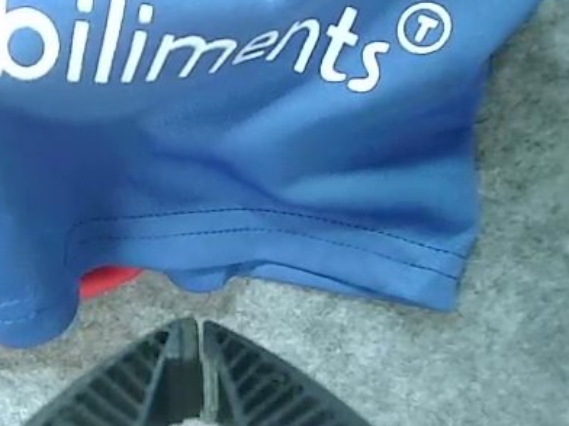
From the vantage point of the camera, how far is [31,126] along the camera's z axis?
138mm

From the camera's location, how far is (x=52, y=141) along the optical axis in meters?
0.15

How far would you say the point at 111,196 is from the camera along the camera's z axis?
0.18m

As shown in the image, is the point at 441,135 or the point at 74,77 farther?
the point at 441,135

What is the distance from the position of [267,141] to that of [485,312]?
0.09 metres

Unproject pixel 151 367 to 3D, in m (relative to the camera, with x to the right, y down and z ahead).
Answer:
(-0.024, 0.028, 0.116)

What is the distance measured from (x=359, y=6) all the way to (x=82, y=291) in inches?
4.50

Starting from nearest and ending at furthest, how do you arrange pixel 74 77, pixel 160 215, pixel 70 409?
pixel 70 409
pixel 74 77
pixel 160 215

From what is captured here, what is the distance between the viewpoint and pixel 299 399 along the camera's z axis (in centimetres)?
10.6

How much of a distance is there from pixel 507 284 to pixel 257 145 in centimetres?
9.3

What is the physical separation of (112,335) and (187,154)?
0.08 m

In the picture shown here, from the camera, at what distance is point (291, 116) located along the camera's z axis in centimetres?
17.0

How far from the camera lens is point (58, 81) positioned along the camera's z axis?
0.428 feet

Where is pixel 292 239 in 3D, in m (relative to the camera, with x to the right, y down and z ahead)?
(0.002, 0.008, 0.204)

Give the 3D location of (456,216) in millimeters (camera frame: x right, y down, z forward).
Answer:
(50, 1, 197)

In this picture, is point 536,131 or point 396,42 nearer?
point 396,42

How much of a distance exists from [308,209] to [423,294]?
0.04 meters

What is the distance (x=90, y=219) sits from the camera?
0.17 m

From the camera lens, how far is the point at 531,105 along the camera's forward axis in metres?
0.20

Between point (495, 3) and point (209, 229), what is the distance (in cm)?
9.5

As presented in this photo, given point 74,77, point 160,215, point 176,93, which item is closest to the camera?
point 74,77

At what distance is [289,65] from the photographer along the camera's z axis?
0.17m

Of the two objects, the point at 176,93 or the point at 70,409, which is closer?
the point at 70,409
